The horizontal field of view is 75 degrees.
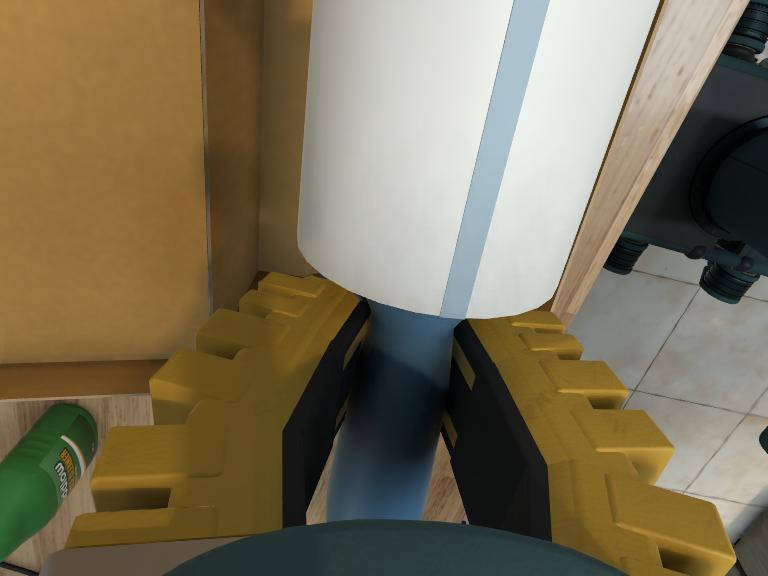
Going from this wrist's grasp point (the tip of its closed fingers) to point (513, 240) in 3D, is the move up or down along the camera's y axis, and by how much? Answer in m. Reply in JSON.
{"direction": "up", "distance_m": 0.026}

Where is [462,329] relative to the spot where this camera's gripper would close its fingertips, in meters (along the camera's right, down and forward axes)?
(0.013, -0.010, -0.008)

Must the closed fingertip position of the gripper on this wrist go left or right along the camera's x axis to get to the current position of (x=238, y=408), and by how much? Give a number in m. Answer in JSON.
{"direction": "left", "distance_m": 0.026}

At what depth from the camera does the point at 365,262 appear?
0.077 meters

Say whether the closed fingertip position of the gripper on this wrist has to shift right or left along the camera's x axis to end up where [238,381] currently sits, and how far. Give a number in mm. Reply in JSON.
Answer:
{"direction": "left", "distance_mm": 27}

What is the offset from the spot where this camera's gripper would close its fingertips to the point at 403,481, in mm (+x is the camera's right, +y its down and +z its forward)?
(0, 26, -1)

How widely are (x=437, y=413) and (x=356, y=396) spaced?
1.8cm

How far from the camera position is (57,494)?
0.441m

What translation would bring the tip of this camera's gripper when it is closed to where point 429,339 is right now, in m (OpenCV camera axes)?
(0.005, -0.008, -0.016)

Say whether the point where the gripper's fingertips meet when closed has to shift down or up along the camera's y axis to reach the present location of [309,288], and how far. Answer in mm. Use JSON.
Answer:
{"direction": "up", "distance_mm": 18}

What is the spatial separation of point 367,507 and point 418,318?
54 mm

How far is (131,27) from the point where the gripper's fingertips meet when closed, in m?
0.197

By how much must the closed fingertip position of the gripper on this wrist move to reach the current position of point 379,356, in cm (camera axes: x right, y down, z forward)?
(-0.5, -0.4, -1.2)

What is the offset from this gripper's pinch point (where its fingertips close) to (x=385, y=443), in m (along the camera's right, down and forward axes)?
(-0.004, 0.016, -0.006)

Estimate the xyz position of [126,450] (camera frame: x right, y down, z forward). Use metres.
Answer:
(-0.034, 0.021, 0.065)

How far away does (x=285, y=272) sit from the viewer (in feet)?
1.326

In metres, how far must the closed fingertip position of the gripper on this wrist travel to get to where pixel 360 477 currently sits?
0.028

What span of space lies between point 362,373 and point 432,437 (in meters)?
0.023

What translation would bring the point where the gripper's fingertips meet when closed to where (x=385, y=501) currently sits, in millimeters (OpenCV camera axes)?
(-4, 32, 1)

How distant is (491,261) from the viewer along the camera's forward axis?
74mm
